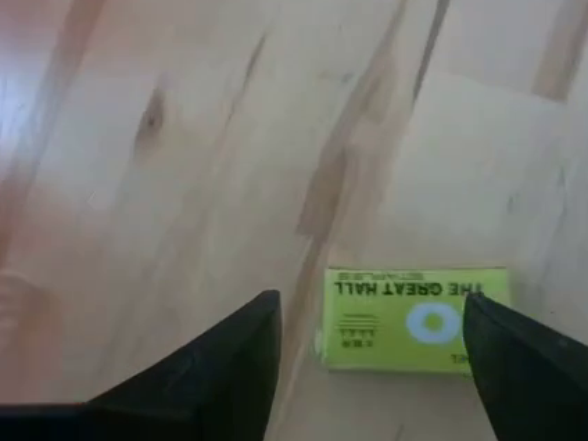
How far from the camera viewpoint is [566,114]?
0.487 ft

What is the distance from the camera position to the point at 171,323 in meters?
0.16

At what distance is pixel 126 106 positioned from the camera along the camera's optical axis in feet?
0.59

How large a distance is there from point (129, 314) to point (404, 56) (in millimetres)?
136

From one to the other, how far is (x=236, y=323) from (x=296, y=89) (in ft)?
0.35

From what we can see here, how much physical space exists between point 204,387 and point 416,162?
4.55 inches

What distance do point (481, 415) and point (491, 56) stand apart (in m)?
0.12

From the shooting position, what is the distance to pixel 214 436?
6.5cm

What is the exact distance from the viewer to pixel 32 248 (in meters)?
0.17

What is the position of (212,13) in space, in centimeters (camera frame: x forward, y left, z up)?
(18.3, 3.2, 8.2)

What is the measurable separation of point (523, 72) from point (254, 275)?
119 millimetres

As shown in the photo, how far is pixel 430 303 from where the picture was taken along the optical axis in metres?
0.13

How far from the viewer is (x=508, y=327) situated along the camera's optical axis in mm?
80

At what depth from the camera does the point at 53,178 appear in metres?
0.18

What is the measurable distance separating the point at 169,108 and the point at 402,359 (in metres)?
0.12

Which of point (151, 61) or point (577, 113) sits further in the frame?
point (151, 61)

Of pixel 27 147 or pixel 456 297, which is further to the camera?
pixel 27 147

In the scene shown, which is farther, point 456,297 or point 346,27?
point 346,27

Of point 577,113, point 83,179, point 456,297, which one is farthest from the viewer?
point 83,179

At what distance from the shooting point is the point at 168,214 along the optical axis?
0.17 metres

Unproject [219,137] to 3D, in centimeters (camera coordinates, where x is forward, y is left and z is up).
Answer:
(17.1, 2.7, 3.1)

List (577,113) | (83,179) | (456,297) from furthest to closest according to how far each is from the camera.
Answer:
(83,179) → (577,113) → (456,297)

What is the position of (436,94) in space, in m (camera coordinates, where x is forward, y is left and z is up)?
(0.159, -0.051, 0.045)
